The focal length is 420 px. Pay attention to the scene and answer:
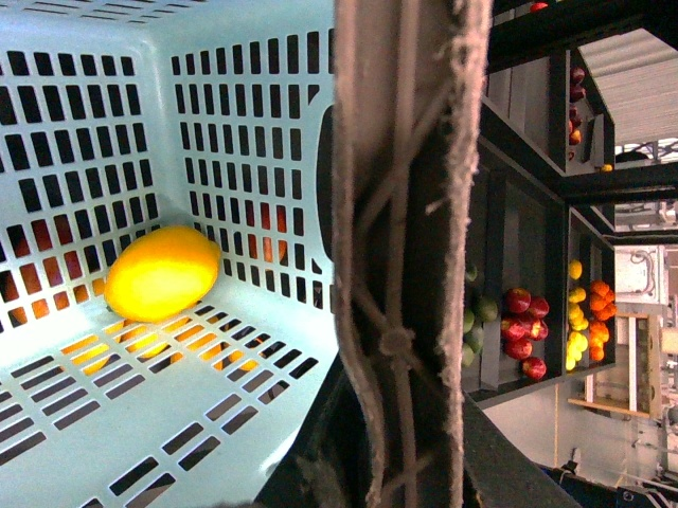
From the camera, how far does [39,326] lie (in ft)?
0.900

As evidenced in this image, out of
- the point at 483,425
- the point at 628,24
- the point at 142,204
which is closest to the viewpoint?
the point at 483,425

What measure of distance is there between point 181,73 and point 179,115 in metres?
0.030

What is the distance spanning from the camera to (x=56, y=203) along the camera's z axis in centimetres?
27.1

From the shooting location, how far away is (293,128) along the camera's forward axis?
25.9 cm

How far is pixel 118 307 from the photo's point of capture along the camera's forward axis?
29.2 centimetres

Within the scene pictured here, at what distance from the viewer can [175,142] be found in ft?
1.031

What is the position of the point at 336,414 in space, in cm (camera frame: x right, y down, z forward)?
(0.0, 2.5, 6.7)

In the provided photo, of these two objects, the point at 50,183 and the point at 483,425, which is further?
the point at 50,183

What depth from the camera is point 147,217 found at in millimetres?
319

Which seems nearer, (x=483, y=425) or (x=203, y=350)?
(x=483, y=425)

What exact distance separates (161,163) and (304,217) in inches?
4.96

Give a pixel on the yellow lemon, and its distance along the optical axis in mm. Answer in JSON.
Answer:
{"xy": [161, 274], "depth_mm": 291}

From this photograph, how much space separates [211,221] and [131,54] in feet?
0.411

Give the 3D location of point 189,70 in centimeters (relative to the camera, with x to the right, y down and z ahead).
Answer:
(-10.2, -12.9, 28.6)

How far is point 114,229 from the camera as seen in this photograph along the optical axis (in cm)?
30.2

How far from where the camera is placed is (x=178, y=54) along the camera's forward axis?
11.15 inches

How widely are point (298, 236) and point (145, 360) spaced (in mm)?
132
